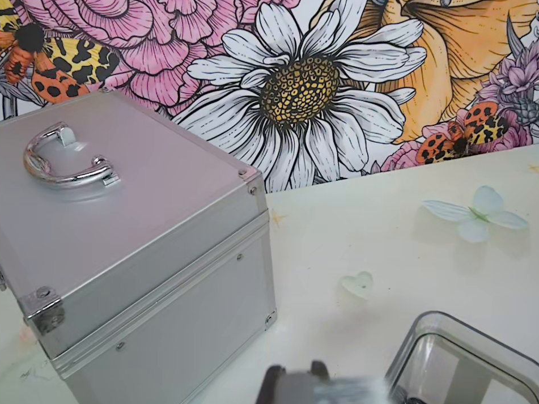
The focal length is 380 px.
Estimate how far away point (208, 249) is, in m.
0.261
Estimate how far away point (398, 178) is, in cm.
54.7
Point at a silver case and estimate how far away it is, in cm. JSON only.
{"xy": [134, 264], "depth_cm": 22.1}
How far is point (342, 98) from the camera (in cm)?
50.0
